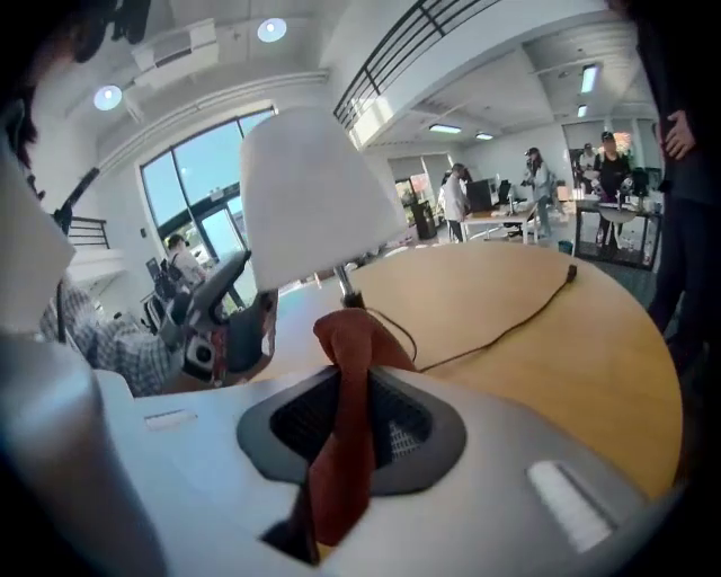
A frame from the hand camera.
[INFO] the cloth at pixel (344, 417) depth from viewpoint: 9cm
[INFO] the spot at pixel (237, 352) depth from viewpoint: 16cm
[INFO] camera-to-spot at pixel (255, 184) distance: 14cm
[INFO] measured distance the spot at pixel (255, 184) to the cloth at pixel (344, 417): 21cm
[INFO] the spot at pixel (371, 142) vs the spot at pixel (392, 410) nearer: the spot at pixel (392, 410)
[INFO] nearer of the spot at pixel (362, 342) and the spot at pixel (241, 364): the spot at pixel (362, 342)
